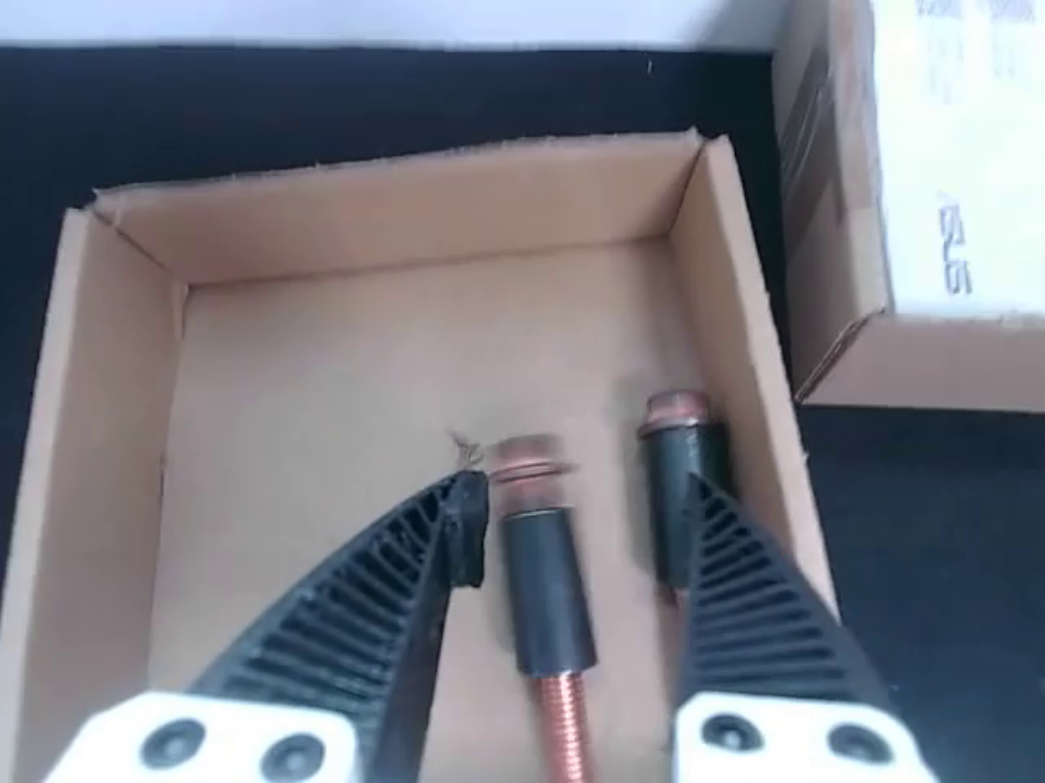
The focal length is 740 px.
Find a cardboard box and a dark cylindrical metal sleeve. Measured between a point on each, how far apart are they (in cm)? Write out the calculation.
Cardboard box: at (270, 343), depth: about 20.7 cm
Dark cylindrical metal sleeve: at (546, 588), depth: about 17.1 cm
Gap in the image plane: about 9.5 cm
Depth gap = 20.7 - 17.1 = 3.6 cm
Distance = sqrt(gap in the image plane^2 + depth gap^2) = sqrt(9.5^2 + 3.6^2) = 10.2 cm
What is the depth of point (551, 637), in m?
0.168
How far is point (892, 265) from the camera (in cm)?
15.0
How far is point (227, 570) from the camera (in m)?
0.188
